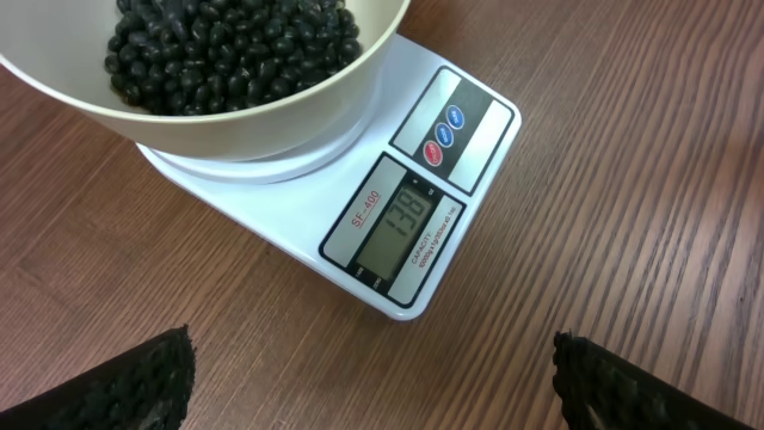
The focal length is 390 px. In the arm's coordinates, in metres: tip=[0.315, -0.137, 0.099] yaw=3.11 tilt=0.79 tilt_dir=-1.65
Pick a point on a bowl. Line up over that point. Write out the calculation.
Bowl: pixel (56, 31)
Going straight down, the gripper lands at: (369, 352)
Offset right in the picture ~ -0.142 m
Offset up in the picture ~ 0.131 m
Picture right, in the arm's axes = (cos(yaw), sin(yaw)) = (cos(3.11), sin(3.11)) = (-1.000, 0.032)
Picture up, in the arm's axes = (-sin(yaw), cos(yaw)) = (-0.032, -1.000)
Move = offset right * picture right + offset up * picture up = -0.142 * (-1.000, 0.032) + 0.131 * (-0.032, -1.000) = (0.138, -0.136) m
Goal = tip + move = (0.315, -0.137) + (0.138, -0.136) = (0.453, -0.273) m
Distance to move = sqrt(0.138**2 + (-0.136)**2) = 0.194 m
Lined up before the move (within 0.02 m)? 0.194 >= 0.02, so no
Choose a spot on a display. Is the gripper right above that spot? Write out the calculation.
Display: pixel (407, 214)
Going straight down, the gripper lands at: (369, 352)
Offset right in the picture ~ 0.019 m
Offset up in the picture ~ 0.072 m
Picture right, in the arm's axes = (cos(yaw), sin(yaw)) = (cos(3.11), sin(3.11)) = (-1.000, 0.032)
Picture up, in the arm's axes = (-sin(yaw), cos(yaw)) = (-0.032, -1.000)
Move = offset right * picture right + offset up * picture up = 0.019 * (-1.000, 0.032) + 0.072 * (-0.032, -1.000) = (-0.021, -0.071) m
Goal = tip + move = (0.315, -0.137) + (-0.021, -0.071) = (0.294, -0.208) m
Distance to move = sqrt((-0.021)**2 + (-0.071)**2) = 0.074 m
Lined up (within 0.02 m)? 0.074 >= 0.02, so no
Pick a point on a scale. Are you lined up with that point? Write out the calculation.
Scale: pixel (364, 201)
Going straight down, the gripper lands at: (369, 352)
Offset right in the picture ~ -0.005 m
Offset up in the picture ~ 0.077 m
Picture right, in the arm's axes = (cos(yaw), sin(yaw)) = (cos(3.11), sin(3.11)) = (-1.000, 0.032)
Picture up, in the arm's axes = (-sin(yaw), cos(yaw)) = (-0.032, -1.000)
Move = offset right * picture right + offset up * picture up = -0.005 * (-1.000, 0.032) + 0.077 * (-0.032, -1.000) = (0.003, -0.077) m
Goal = tip + move = (0.315, -0.137) + (0.003, -0.077) = (0.318, -0.214) m
Distance to move = sqrt(0.003**2 + (-0.077)**2) = 0.077 m
Lined up (within 0.02 m)? 0.077 >= 0.02, so no
